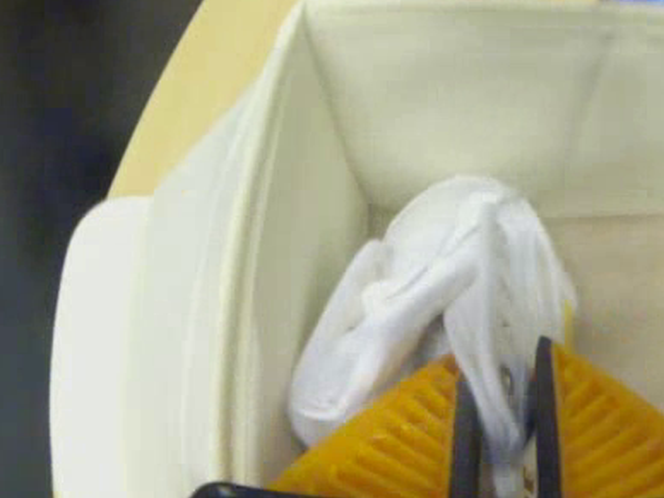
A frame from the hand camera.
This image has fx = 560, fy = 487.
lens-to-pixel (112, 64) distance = 62 cm
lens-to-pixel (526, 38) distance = 16 cm
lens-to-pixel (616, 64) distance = 16 cm
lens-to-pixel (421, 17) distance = 16 cm
